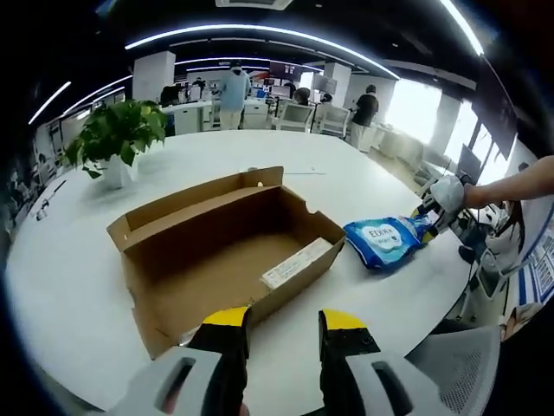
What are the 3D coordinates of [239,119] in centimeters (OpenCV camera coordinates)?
(-68.8, -158.5, 233.8)

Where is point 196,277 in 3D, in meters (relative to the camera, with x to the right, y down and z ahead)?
(-0.142, 0.084, 0.260)

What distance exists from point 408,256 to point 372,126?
3472mm

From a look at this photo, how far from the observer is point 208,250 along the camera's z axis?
0.292 meters

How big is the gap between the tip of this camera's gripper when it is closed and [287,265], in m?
0.109

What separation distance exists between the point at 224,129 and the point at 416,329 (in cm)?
294.7

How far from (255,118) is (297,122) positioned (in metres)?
0.781

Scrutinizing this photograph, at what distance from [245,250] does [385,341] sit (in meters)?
0.290

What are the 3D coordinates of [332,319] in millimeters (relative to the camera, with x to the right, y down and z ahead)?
(27, 52, 90)

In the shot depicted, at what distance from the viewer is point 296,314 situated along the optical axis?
24.7 cm

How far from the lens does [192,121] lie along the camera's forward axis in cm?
231.5

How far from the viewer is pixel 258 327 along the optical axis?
22.4 centimetres

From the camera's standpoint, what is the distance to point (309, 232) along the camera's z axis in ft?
1.030

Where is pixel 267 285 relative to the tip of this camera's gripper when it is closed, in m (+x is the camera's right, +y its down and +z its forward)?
(-0.018, 0.021, 0.084)

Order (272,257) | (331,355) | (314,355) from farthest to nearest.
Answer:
(272,257), (314,355), (331,355)

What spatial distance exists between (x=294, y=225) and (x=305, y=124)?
2375 mm

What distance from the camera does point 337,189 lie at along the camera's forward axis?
21.36 inches

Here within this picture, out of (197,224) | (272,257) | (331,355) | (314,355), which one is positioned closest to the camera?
(331,355)

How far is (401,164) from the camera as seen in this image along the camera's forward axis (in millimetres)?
3334

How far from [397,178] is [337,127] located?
133.6 centimetres

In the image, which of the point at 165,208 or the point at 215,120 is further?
the point at 215,120

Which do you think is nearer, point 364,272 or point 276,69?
point 364,272

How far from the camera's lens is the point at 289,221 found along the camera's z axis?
1.124 ft

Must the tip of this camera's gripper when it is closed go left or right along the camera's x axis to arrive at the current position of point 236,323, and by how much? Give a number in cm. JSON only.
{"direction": "left", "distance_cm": 2.3}

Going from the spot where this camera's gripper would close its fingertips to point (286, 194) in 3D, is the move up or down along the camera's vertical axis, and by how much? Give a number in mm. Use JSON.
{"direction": "up", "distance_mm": 105}

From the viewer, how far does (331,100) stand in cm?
255.7

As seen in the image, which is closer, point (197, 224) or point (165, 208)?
point (197, 224)
